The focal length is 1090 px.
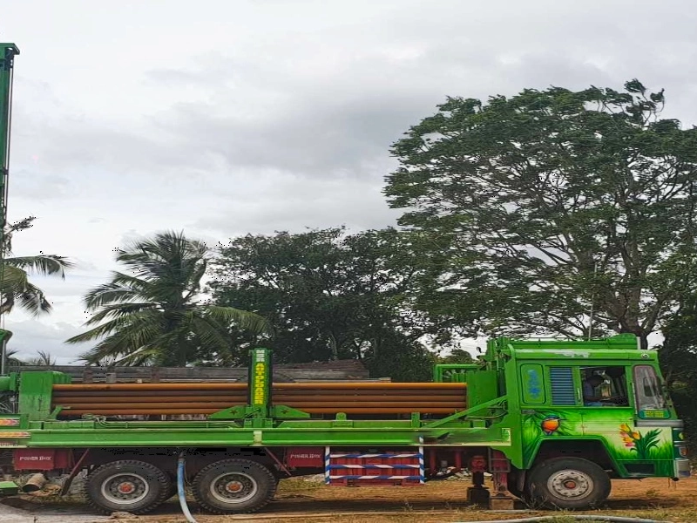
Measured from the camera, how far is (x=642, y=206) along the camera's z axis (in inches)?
1132

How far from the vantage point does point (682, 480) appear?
20095mm

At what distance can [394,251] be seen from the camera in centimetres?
3106

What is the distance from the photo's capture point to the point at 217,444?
13399mm

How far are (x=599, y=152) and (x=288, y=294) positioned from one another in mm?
12890

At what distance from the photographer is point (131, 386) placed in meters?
13.8

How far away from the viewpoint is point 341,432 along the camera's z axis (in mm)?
13602

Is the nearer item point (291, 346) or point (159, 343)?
point (159, 343)

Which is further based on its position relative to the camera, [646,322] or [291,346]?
[291,346]

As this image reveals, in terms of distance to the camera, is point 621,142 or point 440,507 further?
point 621,142

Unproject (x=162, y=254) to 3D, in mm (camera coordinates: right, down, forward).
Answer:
(-5353, -213, 31433)

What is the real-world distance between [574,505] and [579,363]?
1735 millimetres

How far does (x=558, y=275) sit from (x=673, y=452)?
50.4 feet

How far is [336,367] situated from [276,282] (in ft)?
35.6

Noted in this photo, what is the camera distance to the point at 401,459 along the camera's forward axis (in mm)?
13653

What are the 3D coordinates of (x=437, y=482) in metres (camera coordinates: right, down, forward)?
(1.53, 3.79, 18.68)

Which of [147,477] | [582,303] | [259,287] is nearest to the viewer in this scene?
[147,477]

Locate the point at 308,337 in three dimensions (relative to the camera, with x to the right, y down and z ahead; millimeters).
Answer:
(-1375, 2657, 38007)

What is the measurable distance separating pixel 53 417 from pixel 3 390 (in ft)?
3.86

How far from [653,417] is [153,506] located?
6.30m

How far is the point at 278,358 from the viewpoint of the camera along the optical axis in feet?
128

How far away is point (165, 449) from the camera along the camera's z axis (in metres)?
13.7

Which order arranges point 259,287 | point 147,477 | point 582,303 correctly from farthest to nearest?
point 259,287, point 582,303, point 147,477
